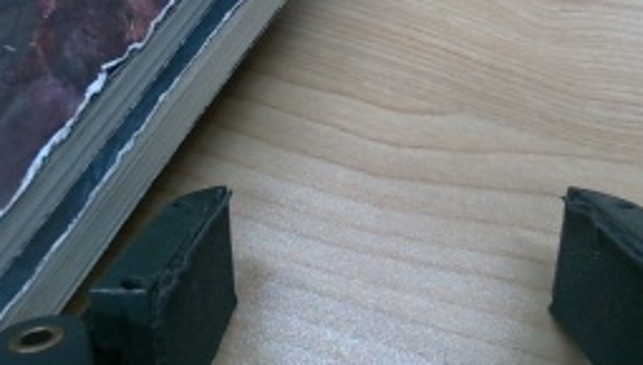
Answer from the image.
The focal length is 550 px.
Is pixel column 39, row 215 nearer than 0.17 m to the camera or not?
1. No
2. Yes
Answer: 2
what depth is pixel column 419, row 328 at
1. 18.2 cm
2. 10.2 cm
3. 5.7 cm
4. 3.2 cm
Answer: 2
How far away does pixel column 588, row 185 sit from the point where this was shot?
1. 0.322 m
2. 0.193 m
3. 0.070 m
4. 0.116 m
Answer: 4
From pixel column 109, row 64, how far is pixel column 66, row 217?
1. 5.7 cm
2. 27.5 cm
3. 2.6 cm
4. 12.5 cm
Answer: 3
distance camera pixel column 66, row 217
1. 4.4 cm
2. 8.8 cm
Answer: 2
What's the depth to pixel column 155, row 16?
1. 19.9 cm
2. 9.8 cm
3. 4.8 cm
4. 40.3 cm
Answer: 2
